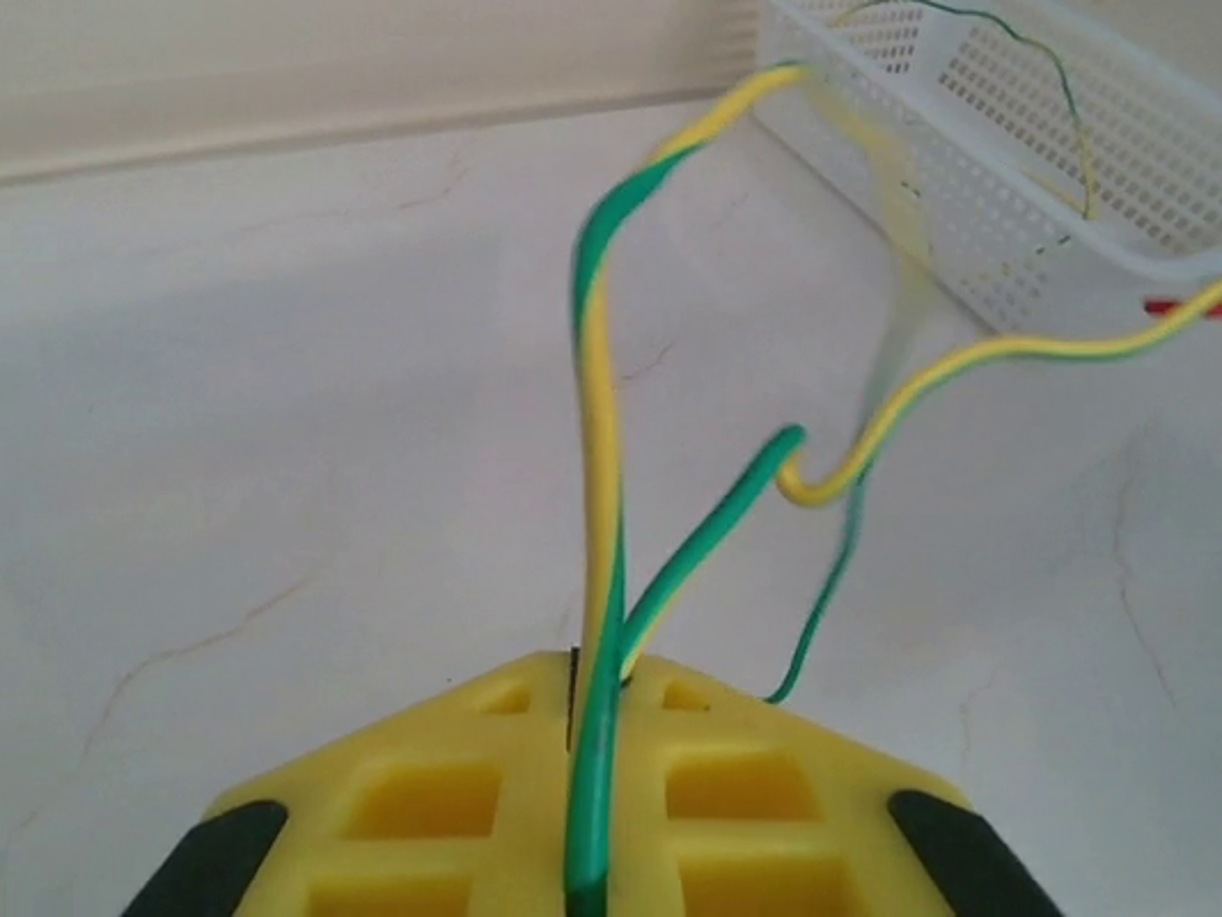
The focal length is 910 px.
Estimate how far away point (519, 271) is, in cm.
50.0
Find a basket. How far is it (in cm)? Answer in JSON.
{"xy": [1200, 184], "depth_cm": 61.0}
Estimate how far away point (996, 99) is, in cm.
71.5
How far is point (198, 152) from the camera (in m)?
0.531
